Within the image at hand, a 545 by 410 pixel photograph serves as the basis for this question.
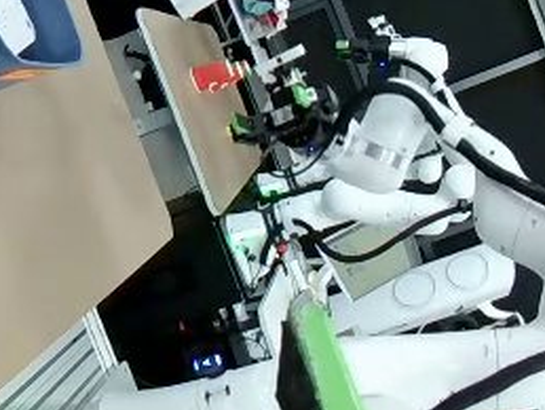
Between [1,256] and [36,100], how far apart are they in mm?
250

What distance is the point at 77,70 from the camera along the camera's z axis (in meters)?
0.971

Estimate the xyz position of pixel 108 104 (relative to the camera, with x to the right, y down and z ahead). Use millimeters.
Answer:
(-230, -142, 1060)

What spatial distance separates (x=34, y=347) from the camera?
0.633 m

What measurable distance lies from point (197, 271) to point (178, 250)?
0.080m

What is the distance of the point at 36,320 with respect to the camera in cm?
65.5

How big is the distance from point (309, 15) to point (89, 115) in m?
3.698

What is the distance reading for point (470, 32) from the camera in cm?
437.4

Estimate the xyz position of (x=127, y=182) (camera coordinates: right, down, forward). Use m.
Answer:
(-0.196, -0.030, 1.030)

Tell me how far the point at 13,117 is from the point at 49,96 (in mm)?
122

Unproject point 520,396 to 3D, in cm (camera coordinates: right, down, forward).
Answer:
(27.0, 20.4, 77.8)

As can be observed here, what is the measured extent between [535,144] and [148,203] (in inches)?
148.65

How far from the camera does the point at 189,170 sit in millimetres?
2117

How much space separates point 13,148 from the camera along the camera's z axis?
28.28 inches

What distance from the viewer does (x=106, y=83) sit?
1076mm

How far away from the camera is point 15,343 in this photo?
0.607 metres

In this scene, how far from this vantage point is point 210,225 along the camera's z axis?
2.061 meters

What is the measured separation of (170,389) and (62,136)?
374 millimetres
